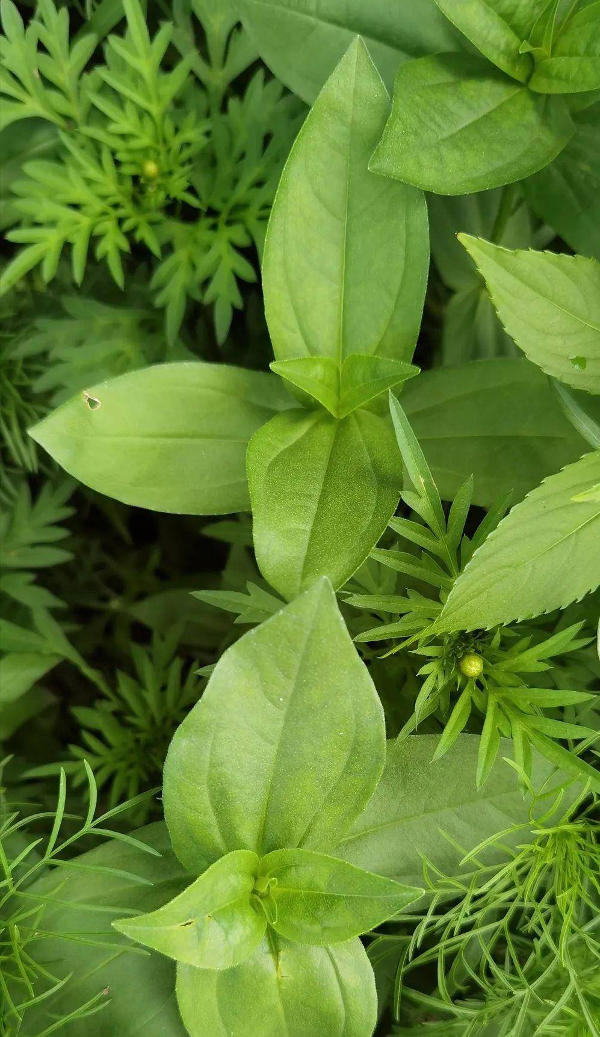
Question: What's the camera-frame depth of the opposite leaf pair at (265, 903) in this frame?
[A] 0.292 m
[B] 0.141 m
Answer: A

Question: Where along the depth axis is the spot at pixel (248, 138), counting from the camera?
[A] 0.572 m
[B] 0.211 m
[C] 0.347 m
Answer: C

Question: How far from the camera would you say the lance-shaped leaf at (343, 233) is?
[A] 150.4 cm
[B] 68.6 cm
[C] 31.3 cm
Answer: C

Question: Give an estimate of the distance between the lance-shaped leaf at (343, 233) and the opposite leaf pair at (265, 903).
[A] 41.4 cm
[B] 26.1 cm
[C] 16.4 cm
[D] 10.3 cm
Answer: C

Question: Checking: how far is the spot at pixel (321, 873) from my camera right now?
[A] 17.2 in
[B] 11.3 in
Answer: B

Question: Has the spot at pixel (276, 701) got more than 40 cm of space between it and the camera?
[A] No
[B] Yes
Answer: A

